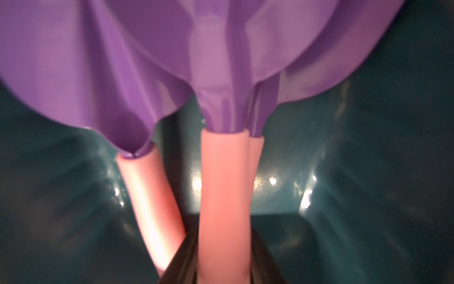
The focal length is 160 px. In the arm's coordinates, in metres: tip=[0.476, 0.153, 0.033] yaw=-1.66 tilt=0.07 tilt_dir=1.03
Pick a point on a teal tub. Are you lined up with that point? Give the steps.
Teal tub: at (368, 172)
Going straight down, the gripper lands at: (224, 207)
Gap right in the image ≈ 0.071 m
Gap up in the image ≈ 0.041 m
Image right, in the arm's axes = (cos(yaw), sin(yaw)) = (cos(-1.66), sin(-1.66)) = (-0.089, -0.996)
Image up, in the arm's axes = (-sin(yaw), cos(yaw)) = (0.996, -0.089)
Move = gap right * image right + gap up * image up = 0.071 * (-0.089, -0.996) + 0.041 * (0.996, -0.089) = (0.035, -0.074) m
Target = tip + move = (0.476, 0.153) + (0.035, -0.074) = (0.511, 0.079) m
Distance to move = sqrt(0.035^2 + (-0.074)^2) = 0.082 m
Lined up (within 0.02 m)? 0.082 >= 0.02, so no
